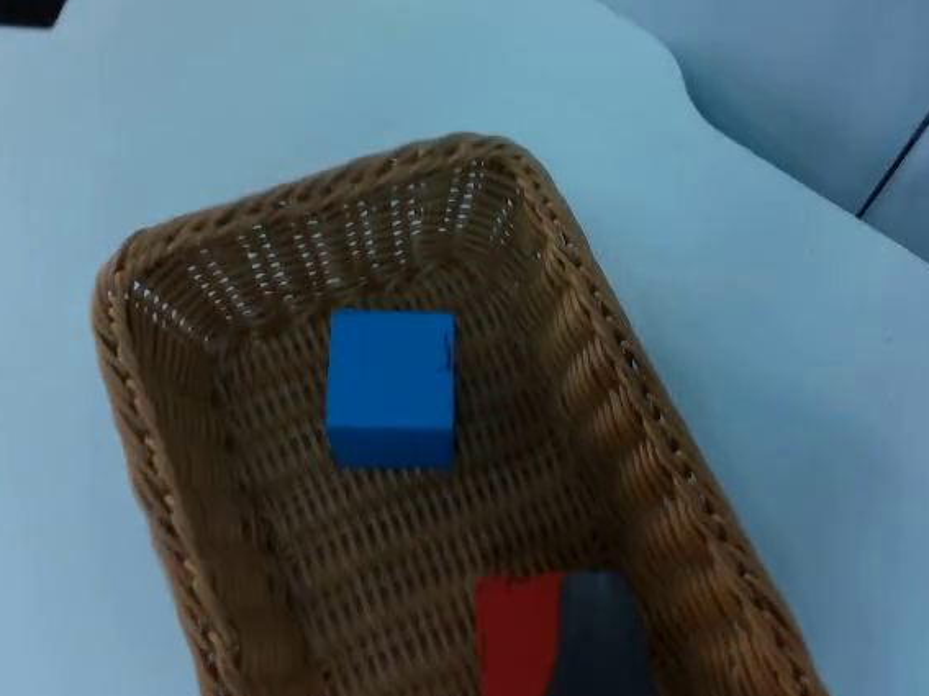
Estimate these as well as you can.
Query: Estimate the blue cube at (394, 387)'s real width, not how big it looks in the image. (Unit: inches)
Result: about 2 in
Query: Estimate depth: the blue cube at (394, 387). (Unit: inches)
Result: about 15 in
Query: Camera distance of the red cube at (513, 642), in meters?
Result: about 0.35 m
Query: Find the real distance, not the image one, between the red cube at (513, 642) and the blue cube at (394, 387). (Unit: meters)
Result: about 0.10 m
